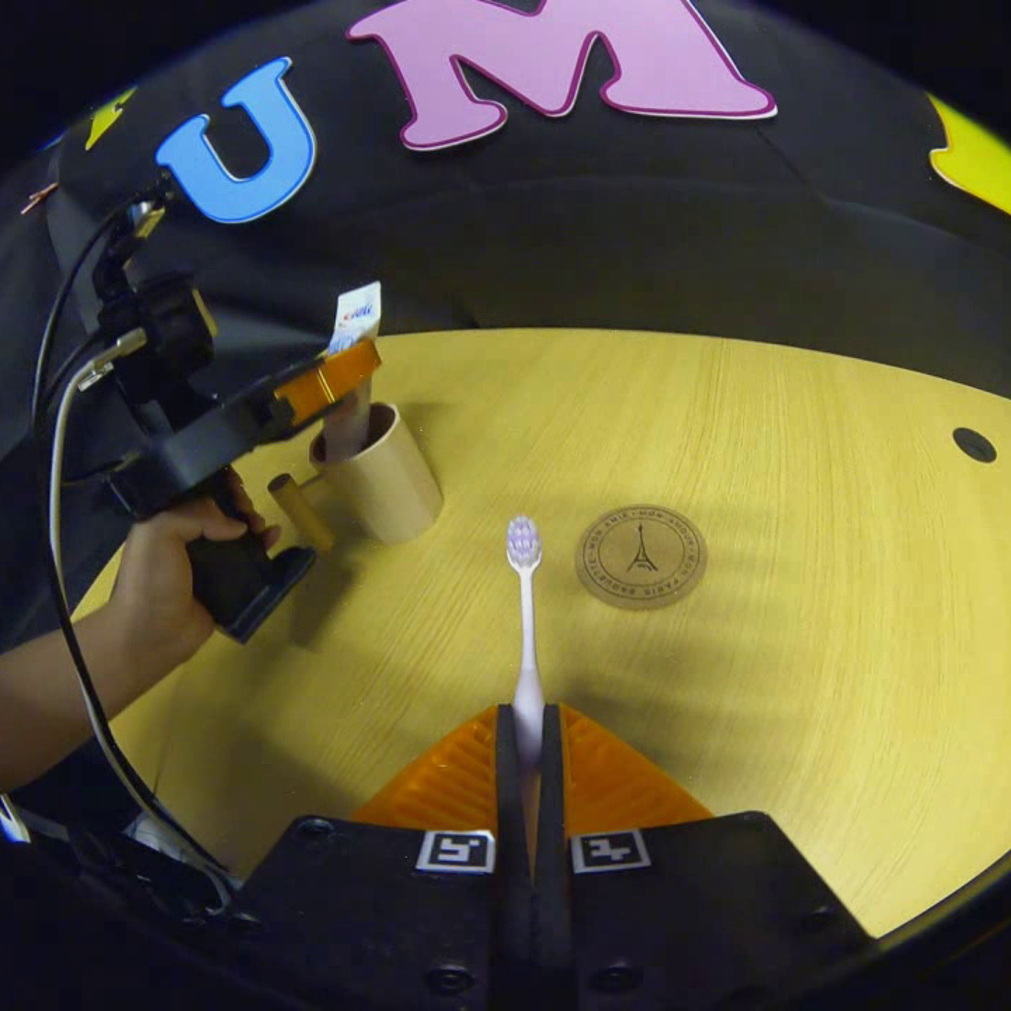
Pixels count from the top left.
Find the desktop. Give the pixel, then the depth in centimeters.
[803, 562], 26.6 centimetres

Give the pixel coordinates of the cup.
[379, 475]

